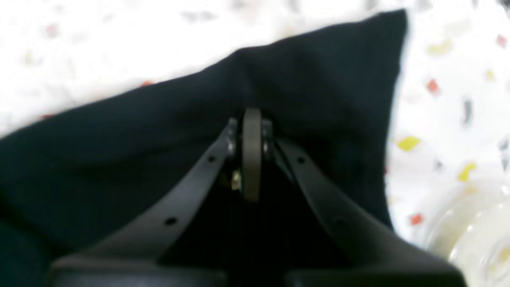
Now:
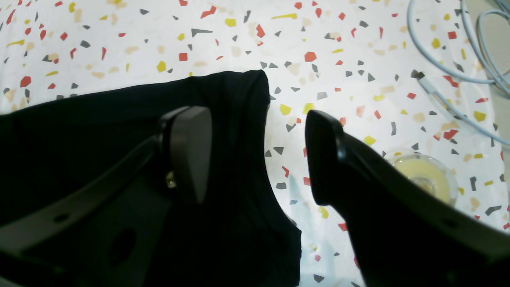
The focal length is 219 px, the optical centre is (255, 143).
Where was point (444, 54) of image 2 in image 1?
out of view
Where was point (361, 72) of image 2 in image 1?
out of view
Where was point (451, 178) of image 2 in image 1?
out of view
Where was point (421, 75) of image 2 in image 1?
out of view
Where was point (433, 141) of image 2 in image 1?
out of view
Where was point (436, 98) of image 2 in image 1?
out of view
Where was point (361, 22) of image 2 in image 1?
out of view
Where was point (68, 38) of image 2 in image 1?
out of view
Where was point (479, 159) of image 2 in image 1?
out of view
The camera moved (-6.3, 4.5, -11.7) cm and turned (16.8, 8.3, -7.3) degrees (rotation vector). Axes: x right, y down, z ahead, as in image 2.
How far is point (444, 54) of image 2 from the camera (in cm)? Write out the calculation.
Match in image 1: out of view, so can't triangulate
Depth by eye ≈ 25.1 cm
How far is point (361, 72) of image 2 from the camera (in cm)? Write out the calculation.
Match in image 1: out of view, so can't triangulate
Depth by eye ≈ 24.4 cm
